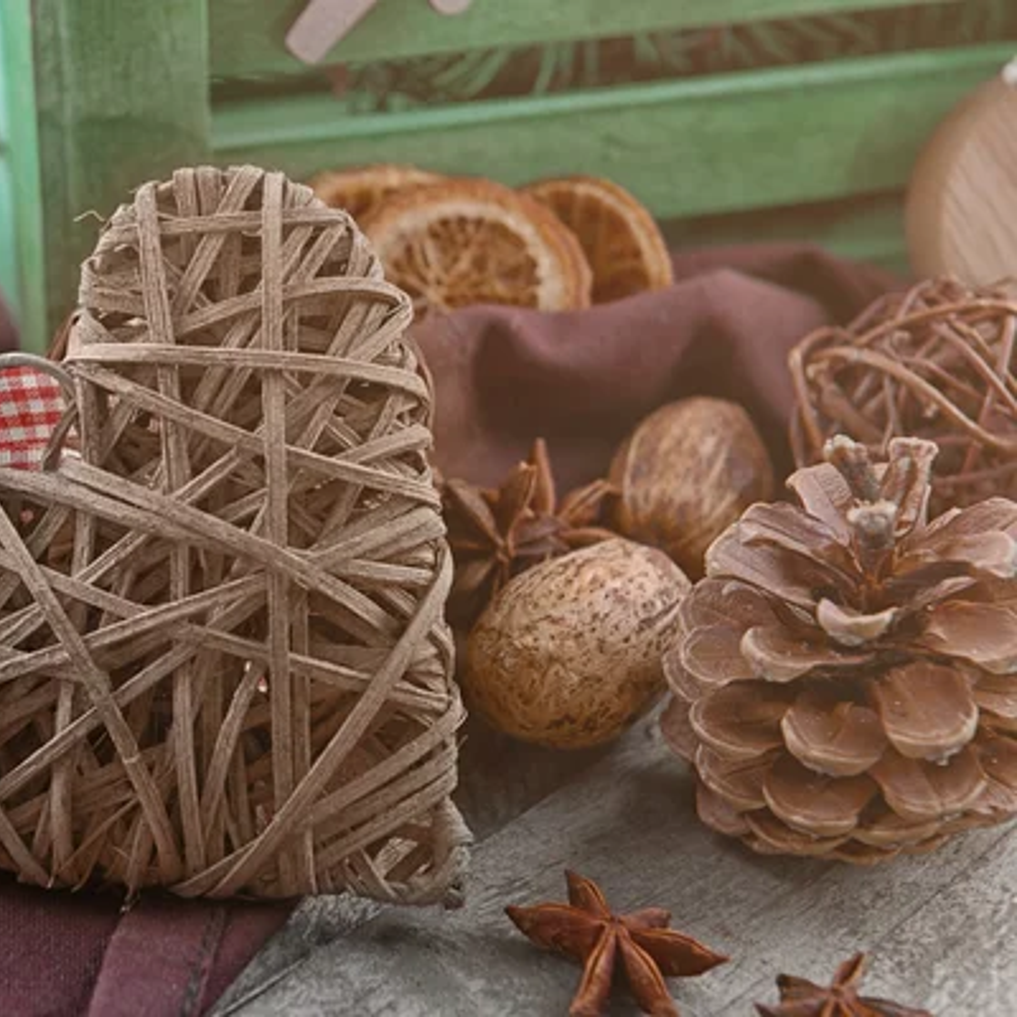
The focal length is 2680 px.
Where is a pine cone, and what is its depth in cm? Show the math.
Location: (853, 667)
Edges: (807, 850), (908, 443)
Span in the image = sqrt((908 - 807)^2 + (850 - 443)^2) = 419 px
True span ≈ 7.4 cm
Depth = focal length * true span / span in the image = 2680 * 7.4 / 419 = 47.3 cm
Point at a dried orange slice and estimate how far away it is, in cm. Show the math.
Location: (479, 247)
Edges: (364, 225), (591, 273)
Span in the image = sqrt((591 - 364)^2 + (273 - 225)^2) = 232 px
True span ≈ 5.1 cm
Depth = focal length * true span / span in the image = 2680 * 5.1 / 232 = 58.9 cm
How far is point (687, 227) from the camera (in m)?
0.661
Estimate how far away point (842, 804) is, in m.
0.466
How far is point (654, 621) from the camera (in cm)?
49.8
